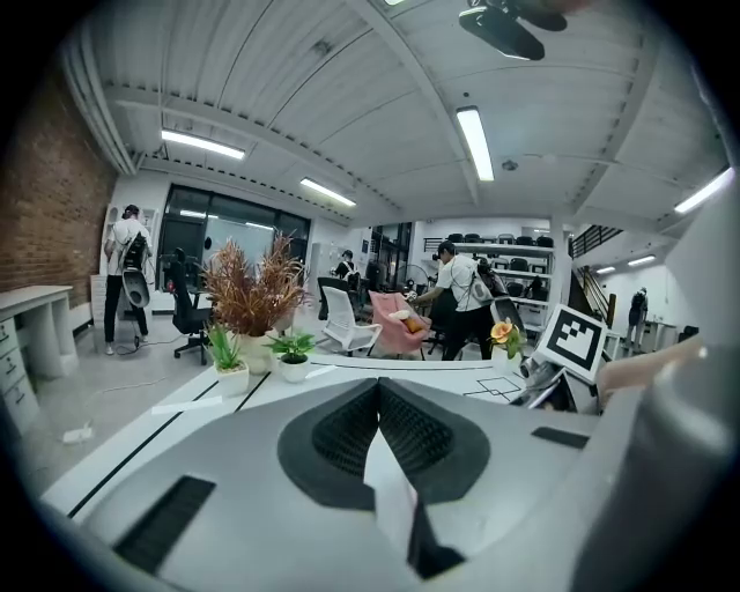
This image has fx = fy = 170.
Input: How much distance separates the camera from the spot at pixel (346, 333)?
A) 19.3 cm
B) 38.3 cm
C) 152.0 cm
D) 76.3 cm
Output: C)
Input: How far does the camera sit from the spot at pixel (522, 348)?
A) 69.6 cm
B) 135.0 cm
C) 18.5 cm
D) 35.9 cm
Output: D)
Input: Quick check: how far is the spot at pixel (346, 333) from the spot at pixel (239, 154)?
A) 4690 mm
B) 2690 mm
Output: B)
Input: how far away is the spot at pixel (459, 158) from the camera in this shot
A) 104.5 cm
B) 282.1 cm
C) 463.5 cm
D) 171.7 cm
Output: D)
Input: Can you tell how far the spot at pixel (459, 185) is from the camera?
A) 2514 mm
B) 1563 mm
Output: A)
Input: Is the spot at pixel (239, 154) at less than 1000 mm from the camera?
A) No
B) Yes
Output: A)
